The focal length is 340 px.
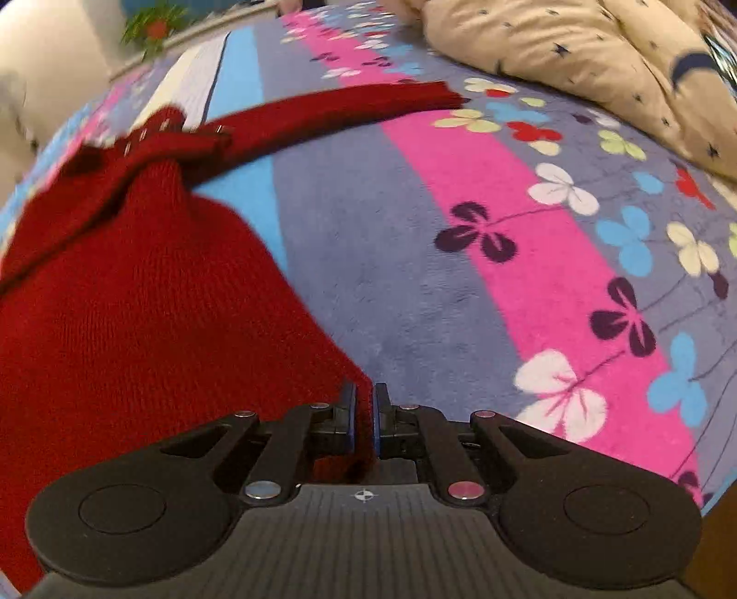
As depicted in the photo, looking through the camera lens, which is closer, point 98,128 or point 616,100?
point 616,100

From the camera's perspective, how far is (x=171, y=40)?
1259 millimetres

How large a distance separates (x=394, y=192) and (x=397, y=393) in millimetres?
172

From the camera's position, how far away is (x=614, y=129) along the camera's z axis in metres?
0.33

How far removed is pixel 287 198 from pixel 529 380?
24.4 centimetres

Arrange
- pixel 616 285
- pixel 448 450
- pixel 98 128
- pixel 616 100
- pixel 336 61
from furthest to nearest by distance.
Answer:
1. pixel 98 128
2. pixel 336 61
3. pixel 616 100
4. pixel 616 285
5. pixel 448 450

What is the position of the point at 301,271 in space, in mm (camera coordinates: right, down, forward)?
(-44, -26, 244)

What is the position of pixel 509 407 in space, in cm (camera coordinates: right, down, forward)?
(8.2, 5.6, 17.7)

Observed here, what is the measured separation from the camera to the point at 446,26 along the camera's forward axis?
422mm

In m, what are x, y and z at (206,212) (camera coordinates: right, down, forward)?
(-0.135, -0.082, 0.266)

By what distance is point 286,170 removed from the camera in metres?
0.32

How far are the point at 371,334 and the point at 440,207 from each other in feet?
0.41

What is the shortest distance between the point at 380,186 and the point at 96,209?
0.32 m

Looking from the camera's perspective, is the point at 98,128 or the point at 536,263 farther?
the point at 98,128

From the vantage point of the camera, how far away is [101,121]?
682mm

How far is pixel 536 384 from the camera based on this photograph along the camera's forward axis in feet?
0.59

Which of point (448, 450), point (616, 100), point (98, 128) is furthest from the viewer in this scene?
point (98, 128)

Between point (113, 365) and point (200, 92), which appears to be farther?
point (200, 92)

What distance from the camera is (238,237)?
0.25 m

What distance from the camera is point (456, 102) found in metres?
0.36

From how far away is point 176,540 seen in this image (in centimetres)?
3.9

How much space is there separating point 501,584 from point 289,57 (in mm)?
848

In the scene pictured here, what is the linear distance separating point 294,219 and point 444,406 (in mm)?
189
